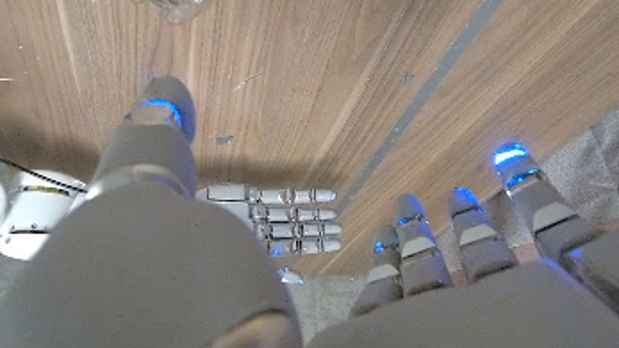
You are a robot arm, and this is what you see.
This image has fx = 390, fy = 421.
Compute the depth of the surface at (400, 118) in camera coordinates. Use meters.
about 0.490 meters
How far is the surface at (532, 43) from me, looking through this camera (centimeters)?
about 40.1 centimeters
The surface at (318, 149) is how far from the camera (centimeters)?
about 53.6 centimeters
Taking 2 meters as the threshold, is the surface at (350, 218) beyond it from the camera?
nope
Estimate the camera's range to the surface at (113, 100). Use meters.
about 0.439 meters
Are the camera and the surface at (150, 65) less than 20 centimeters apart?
nope
